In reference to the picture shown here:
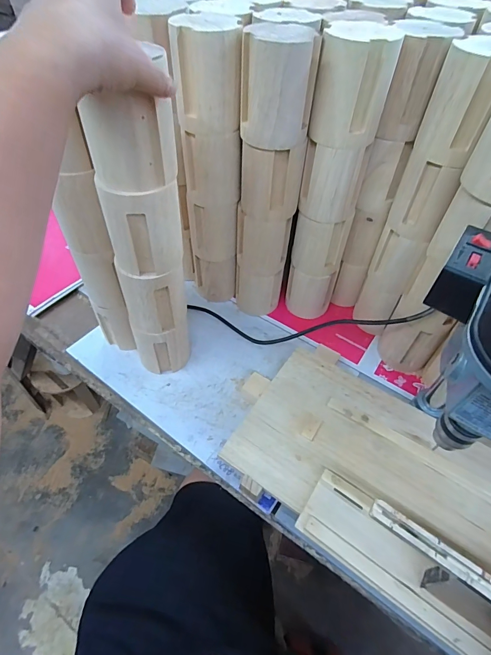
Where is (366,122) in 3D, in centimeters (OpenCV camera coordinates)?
(13.4, -22.7, 39.4)

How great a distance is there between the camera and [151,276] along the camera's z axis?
1.348 ft

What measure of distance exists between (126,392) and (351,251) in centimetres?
41.4

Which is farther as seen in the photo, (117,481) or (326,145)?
(117,481)

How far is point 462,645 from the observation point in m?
0.331

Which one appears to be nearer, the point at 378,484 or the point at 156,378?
the point at 378,484

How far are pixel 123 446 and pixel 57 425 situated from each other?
0.254 meters

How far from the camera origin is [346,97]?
373 mm

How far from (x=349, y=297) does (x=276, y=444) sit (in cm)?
30.6

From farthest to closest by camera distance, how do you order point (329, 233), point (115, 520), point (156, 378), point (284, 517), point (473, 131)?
point (115, 520), point (156, 378), point (329, 233), point (284, 517), point (473, 131)

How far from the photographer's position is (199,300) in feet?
2.167

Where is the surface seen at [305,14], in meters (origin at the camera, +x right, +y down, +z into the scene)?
(0.069, -0.362, 0.413)

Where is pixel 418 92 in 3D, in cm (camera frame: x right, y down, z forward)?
(19.1, -26.1, 39.4)

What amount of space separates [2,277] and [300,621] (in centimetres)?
112.5

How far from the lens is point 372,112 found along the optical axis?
390 millimetres

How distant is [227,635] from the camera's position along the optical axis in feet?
1.321

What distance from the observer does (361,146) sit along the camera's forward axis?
16.28 inches

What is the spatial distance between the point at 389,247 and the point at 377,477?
12.20 inches

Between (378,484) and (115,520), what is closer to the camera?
(378,484)

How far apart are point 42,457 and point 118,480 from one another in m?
0.267

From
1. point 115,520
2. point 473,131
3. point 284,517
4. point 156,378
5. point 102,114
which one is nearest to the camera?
point 102,114

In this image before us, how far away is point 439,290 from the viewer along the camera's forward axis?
30.4 cm

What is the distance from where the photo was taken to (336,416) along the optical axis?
482mm
